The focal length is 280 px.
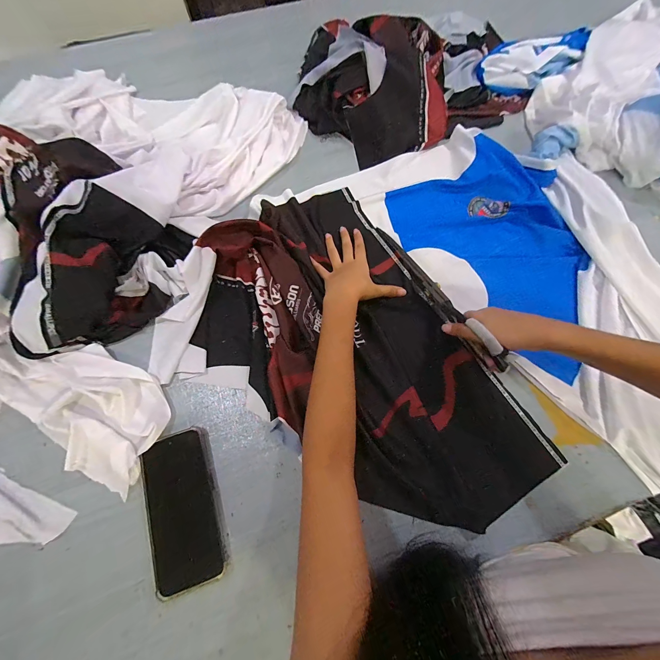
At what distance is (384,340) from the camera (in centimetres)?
42.2

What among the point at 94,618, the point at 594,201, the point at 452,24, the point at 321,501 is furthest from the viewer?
the point at 452,24

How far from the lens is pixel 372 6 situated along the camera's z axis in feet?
2.977

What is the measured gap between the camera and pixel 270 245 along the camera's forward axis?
45.4cm

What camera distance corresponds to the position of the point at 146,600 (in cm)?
31.9

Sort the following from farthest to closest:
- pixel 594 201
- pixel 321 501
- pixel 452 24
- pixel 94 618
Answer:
pixel 452 24, pixel 594 201, pixel 94 618, pixel 321 501

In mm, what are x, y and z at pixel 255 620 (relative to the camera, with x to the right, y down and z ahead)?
(-85, 332, 319)

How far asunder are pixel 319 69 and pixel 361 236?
0.386m

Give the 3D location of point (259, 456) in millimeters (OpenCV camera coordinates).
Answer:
(-94, 168, 372)

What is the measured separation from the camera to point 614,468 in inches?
14.42

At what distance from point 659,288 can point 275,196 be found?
2.108 ft

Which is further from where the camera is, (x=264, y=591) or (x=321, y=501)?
(x=264, y=591)

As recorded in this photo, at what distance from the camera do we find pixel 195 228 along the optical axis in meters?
0.485

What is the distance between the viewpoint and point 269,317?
420 millimetres

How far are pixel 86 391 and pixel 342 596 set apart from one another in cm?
39.4

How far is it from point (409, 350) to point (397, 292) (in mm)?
93

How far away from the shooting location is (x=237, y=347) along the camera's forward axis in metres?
0.415

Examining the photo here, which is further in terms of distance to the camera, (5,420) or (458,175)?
(458,175)

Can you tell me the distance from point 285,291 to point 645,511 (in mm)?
1204

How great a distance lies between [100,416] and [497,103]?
936 mm

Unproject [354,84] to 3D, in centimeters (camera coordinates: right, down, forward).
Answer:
(4.6, -46.8, 53.2)

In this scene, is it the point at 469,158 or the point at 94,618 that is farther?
the point at 469,158

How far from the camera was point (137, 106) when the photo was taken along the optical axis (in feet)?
1.869
